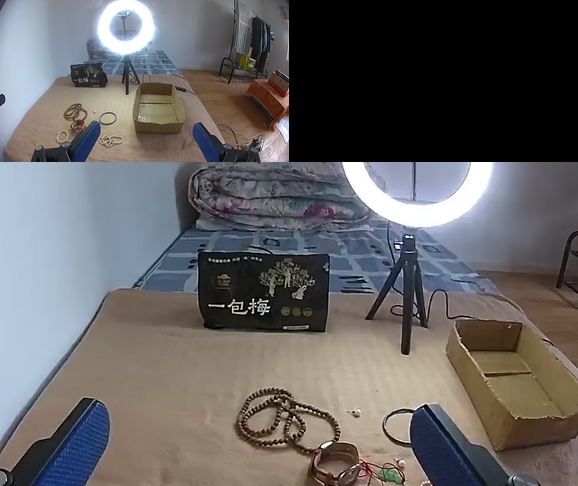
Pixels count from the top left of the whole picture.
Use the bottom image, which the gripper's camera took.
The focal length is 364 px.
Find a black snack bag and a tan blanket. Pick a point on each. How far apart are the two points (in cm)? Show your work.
Black snack bag: at (265, 291), depth ≈ 65.1 cm
Tan blanket: at (161, 375), depth ≈ 54.7 cm
Difference in the image plane ≈ 21.3 cm
Depth difference = 65.1 - 54.7 = 10.4 cm
Distance = √(difference in the image plane² + depth difference²) = √(21.3² + 10.4²) = 23.7 cm
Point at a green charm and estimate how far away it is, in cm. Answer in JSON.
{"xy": [384, 474], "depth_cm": 36.6}
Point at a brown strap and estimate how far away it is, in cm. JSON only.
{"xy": [334, 465], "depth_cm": 38.6}
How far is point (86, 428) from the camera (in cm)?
9.2
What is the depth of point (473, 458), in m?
0.074
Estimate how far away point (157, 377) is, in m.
0.540
